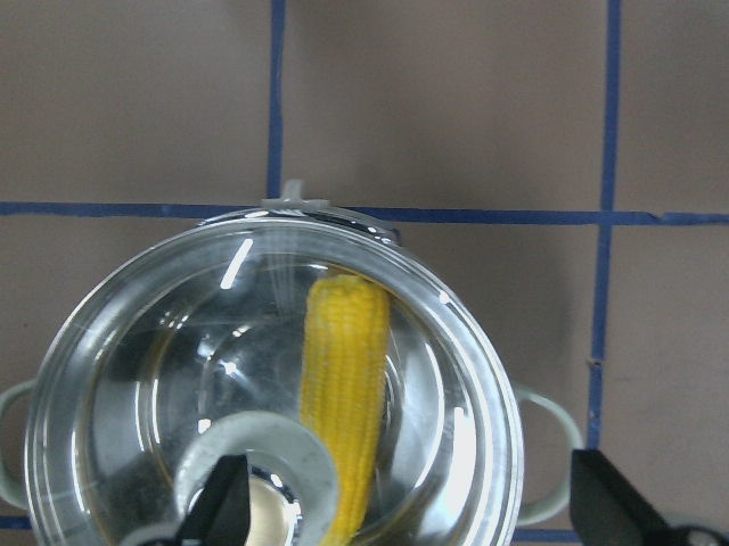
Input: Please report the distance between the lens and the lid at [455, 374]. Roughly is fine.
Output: 287mm.
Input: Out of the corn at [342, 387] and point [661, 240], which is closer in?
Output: The corn at [342, 387].
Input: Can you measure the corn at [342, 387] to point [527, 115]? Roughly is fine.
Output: 234mm.
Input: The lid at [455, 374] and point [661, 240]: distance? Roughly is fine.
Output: 206mm.
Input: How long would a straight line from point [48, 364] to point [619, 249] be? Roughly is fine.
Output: 366mm.
